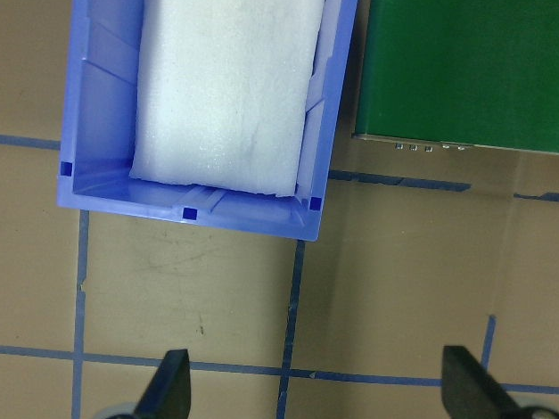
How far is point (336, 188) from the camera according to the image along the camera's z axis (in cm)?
46.0

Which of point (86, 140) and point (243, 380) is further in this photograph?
point (243, 380)

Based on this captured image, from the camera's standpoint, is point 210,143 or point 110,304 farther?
point 110,304

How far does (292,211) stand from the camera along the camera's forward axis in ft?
1.237

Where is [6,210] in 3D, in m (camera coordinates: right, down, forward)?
(-0.295, 0.001, 0.447)

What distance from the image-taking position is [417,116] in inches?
14.99

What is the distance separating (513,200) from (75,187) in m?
0.450

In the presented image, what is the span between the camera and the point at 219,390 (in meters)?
0.488

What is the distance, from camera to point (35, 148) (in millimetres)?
439

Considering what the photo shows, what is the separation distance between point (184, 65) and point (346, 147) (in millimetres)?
188

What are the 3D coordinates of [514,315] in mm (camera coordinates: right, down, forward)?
(281, 126, 492)

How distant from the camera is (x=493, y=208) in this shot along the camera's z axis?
47.2 cm

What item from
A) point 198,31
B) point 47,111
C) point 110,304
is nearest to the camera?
point 198,31

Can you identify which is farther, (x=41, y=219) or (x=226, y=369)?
(x=226, y=369)

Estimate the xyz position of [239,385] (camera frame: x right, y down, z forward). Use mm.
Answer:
(-47, 208, 488)

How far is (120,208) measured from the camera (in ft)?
1.032

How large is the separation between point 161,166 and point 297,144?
0.453ft

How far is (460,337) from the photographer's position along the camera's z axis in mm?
493

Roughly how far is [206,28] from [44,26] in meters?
0.172

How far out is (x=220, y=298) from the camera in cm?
47.2

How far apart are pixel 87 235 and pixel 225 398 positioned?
246 mm

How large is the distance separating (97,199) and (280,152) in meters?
0.182

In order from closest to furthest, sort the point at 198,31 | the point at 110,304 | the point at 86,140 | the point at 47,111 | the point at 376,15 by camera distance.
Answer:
the point at 86,140, the point at 376,15, the point at 198,31, the point at 47,111, the point at 110,304
